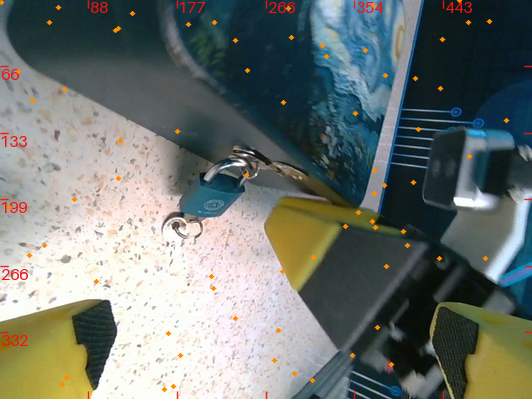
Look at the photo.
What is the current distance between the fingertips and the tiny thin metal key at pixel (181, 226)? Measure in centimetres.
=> 9.8 centimeters
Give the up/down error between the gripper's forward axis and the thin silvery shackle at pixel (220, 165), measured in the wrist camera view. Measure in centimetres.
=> 2.2 centimeters up
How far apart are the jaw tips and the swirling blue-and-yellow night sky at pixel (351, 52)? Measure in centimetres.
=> 11.2 centimeters
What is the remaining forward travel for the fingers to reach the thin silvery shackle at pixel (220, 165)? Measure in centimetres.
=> 6.2 centimeters
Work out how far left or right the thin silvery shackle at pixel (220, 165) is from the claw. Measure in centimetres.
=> 2.2 centimeters left
